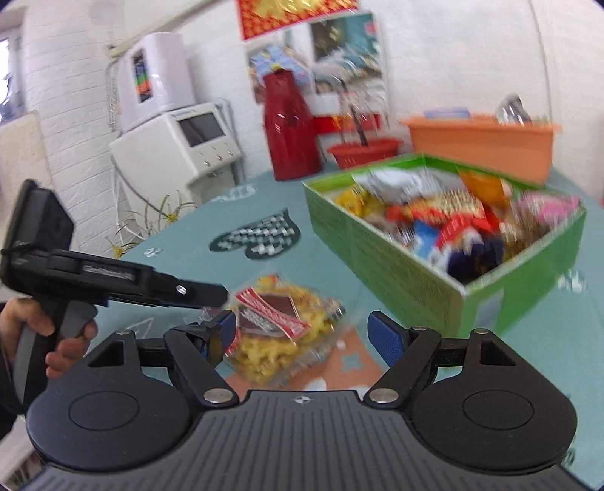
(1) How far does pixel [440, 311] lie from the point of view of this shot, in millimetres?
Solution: Its depth is about 149 mm.
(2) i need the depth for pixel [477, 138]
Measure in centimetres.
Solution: That's 37.3 cm.
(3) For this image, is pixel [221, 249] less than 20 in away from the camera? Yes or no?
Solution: yes
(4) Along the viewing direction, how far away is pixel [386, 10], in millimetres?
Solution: The depth is 498 mm.
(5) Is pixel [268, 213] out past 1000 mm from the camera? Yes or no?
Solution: no
